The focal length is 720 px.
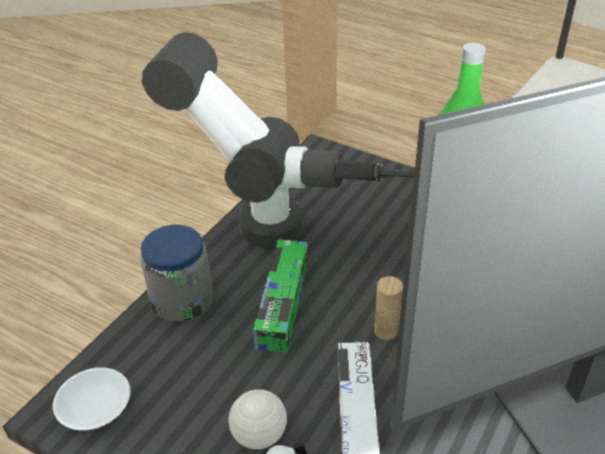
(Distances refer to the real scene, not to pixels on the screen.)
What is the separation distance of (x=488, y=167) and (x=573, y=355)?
339 mm

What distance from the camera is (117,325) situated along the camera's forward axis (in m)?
1.000

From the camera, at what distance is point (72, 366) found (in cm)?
94.9

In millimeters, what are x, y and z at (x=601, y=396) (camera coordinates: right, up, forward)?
(374, -211, 874)

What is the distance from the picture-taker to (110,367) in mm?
946

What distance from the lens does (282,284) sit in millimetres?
994

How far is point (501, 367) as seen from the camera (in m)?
0.720

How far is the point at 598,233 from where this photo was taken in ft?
2.082

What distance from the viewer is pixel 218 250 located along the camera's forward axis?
1.108 meters

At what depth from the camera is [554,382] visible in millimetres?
892

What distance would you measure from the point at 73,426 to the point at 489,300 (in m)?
0.515

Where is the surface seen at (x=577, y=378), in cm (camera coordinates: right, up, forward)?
(33.4, -18.5, 85.3)

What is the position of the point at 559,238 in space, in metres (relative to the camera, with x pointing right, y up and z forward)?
(0.225, -0.010, 0.616)

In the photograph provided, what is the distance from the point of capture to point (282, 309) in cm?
96.0

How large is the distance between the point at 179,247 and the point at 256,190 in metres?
0.147
